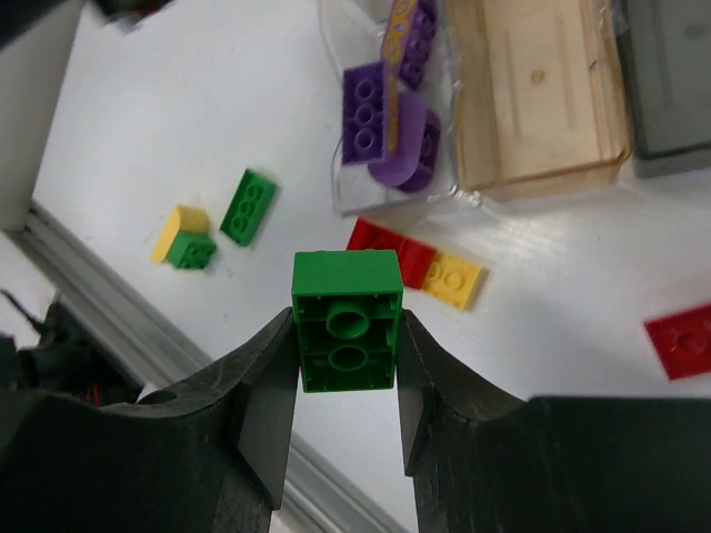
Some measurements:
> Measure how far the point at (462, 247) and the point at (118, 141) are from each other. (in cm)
42.8 centimeters
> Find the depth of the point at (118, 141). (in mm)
501 millimeters
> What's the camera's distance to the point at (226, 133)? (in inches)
16.3 inches
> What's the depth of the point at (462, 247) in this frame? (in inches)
11.7 inches
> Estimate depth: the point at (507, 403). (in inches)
2.9 inches
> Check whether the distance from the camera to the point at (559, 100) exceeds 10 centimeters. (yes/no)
yes
